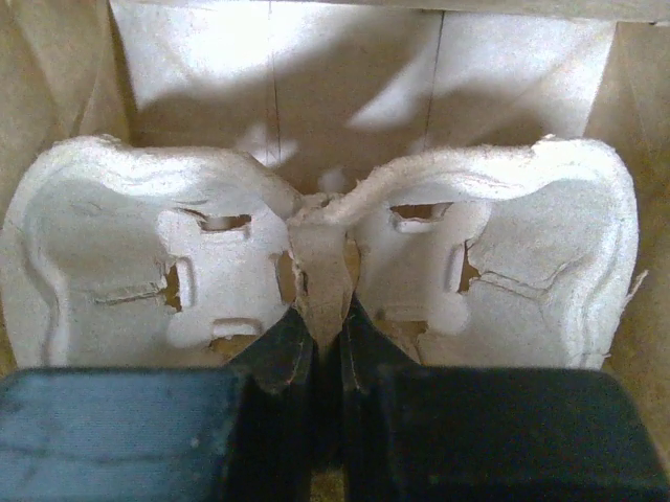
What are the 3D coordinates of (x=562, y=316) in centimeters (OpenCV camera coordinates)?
(6.8, 2.0, 12.3)

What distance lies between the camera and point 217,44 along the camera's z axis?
0.567 ft

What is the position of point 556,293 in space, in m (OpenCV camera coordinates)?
(0.067, 0.013, 0.125)

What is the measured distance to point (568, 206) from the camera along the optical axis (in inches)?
4.42

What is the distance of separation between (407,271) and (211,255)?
68mm

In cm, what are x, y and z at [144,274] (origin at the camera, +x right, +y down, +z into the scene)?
(-6.7, 0.8, 14.2)

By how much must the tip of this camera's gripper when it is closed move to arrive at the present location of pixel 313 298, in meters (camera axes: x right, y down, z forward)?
(-0.003, -0.007, -0.053)

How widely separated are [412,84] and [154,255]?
0.129 metres

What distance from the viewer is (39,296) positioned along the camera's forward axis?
0.120m

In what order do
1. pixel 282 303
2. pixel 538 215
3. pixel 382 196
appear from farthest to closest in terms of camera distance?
pixel 282 303 → pixel 538 215 → pixel 382 196

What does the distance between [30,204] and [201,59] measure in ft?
0.331

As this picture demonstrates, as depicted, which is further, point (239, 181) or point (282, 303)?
point (282, 303)

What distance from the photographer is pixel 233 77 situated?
0.181 meters

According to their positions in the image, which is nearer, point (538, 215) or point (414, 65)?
point (538, 215)

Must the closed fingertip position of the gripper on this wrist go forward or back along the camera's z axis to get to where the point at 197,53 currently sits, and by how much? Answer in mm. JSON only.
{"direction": "forward", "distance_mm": 25}

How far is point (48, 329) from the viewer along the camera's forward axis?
0.404ft

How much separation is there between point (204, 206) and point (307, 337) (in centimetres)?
5.0

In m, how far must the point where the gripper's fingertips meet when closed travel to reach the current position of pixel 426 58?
0.113

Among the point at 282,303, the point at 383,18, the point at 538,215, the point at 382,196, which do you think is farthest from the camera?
the point at 383,18

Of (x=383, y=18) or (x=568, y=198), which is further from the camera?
(x=383, y=18)

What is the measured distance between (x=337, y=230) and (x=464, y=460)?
69mm

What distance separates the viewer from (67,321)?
0.412 feet

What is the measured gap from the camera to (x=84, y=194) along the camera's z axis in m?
0.111

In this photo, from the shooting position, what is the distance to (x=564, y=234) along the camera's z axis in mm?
118

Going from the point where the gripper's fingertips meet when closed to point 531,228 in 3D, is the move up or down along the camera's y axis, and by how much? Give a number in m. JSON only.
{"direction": "up", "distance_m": 0.025}

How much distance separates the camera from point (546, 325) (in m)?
0.127

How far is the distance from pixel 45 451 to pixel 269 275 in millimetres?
114
